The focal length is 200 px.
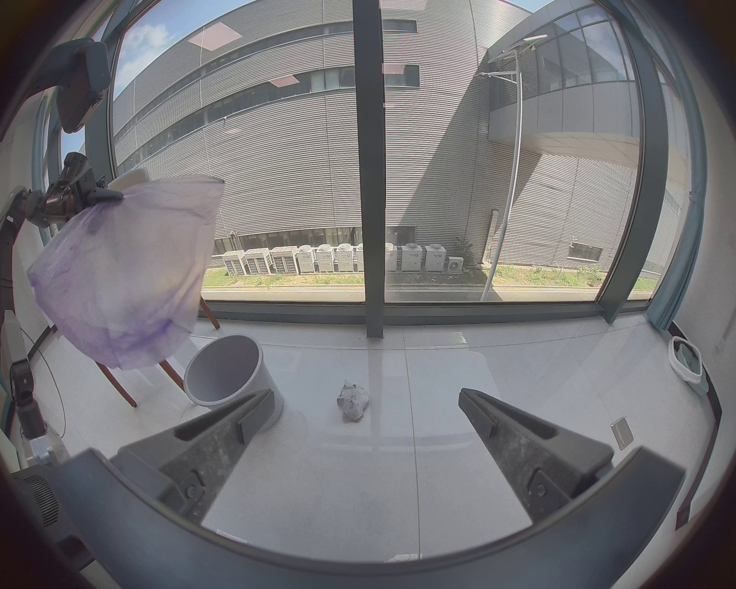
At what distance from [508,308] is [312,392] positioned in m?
0.92

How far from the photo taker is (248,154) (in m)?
0.57

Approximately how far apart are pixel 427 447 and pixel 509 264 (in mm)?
789

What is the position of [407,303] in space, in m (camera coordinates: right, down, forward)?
(0.188, 0.034, 0.893)

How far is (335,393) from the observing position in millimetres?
603

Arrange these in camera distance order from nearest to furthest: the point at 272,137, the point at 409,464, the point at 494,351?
the point at 409,464, the point at 272,137, the point at 494,351

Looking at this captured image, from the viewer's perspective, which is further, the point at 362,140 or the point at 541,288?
the point at 541,288

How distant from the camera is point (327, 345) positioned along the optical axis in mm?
773

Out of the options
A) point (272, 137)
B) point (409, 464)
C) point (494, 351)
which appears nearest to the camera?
point (409, 464)

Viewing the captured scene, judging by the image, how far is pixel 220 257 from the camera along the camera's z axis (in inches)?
32.80

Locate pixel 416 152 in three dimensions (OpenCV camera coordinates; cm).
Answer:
(16.9, -47.7, 56.7)

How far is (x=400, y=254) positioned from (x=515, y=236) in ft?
1.65

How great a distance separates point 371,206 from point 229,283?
0.85m

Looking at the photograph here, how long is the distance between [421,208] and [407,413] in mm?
688

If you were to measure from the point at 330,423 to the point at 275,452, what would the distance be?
0.593 feet

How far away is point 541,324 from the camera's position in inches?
31.00

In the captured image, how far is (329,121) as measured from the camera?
0.52m

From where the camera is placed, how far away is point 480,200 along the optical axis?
2.089ft

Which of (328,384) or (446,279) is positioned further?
(446,279)

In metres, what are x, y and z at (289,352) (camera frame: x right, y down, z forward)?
(-0.303, 0.225, 0.747)

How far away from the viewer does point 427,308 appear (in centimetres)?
85.9

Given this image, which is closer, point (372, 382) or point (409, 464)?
point (409, 464)

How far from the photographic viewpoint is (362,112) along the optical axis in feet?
1.24
